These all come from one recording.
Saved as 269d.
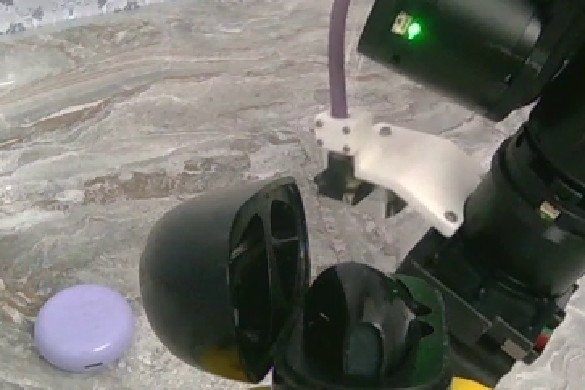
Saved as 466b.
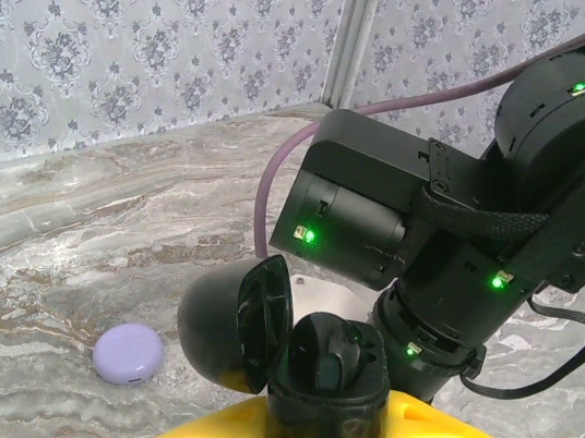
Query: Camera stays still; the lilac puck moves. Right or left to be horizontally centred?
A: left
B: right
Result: B: right
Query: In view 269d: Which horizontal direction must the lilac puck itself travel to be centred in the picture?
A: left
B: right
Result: B: right
